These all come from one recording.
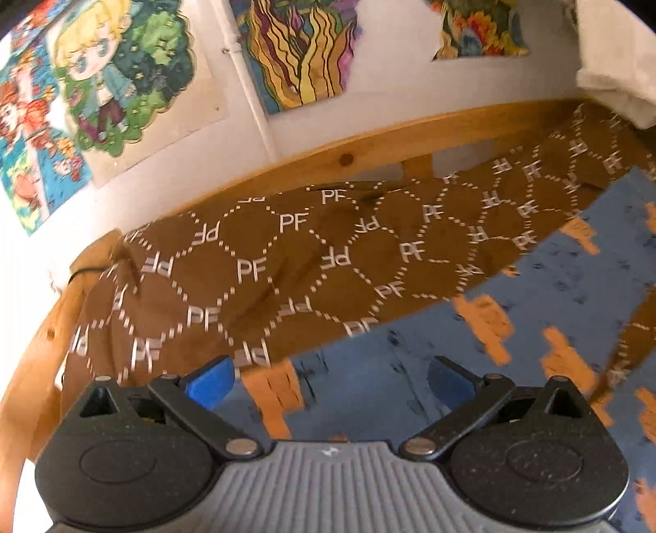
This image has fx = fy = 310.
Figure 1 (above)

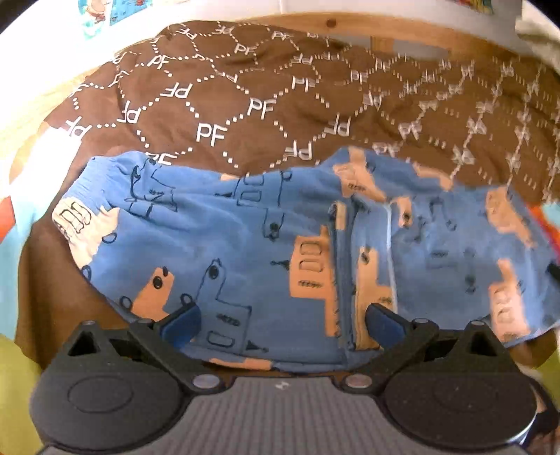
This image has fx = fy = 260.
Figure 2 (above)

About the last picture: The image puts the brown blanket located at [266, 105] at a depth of 27.1 centimetres.
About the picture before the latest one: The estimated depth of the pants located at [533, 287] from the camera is 25.9 centimetres.
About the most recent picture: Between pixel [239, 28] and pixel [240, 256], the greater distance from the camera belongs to pixel [239, 28].
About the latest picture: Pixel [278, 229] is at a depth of 20.2 centimetres.
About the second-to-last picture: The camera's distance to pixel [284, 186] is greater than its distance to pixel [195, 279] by 11.2 centimetres.
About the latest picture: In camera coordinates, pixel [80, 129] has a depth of 17.5 centimetres.
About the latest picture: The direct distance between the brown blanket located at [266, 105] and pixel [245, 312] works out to 23.3 centimetres.
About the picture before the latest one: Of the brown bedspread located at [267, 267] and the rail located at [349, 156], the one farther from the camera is the rail.
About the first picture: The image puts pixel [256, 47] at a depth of 33.0 centimetres.
